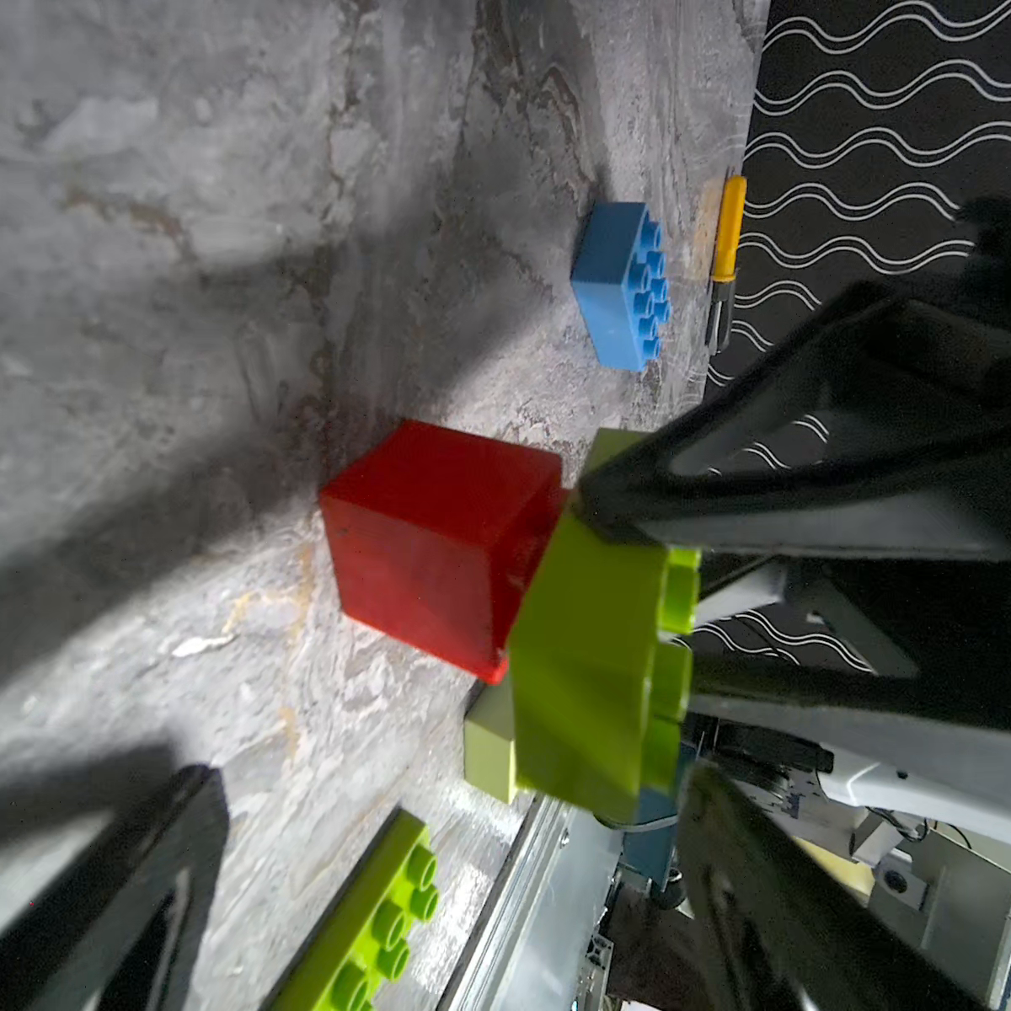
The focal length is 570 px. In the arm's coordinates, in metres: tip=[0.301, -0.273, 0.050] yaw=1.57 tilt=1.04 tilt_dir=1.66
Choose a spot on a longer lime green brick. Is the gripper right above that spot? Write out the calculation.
Longer lime green brick: pixel (355, 956)
Where the gripper would land: (282, 705)
Gap right in the image ≈ 0.006 m
Gap up in the image ≈ -0.079 m
Image right, in the arm's axes = (cos(yaw), sin(yaw)) = (cos(1.57), sin(1.57)) = (0.001, 1.000)
Image up, in the arm's axes = (-sin(yaw), cos(yaw)) = (-1.000, 0.001)
Move = gap right * image right + gap up * image up = 0.006 * (0.001, 1.000) + (-0.079) * (-1.000, 0.001) = (0.079, 0.006) m
Target = tip + move = (0.301, -0.273) + (0.079, 0.006) = (0.380, -0.267) m
Length of the move = sqrt(0.079^2 + 0.006^2) = 0.079 m
Lined up (within 0.02 m)? 0.079 >= 0.02, so no
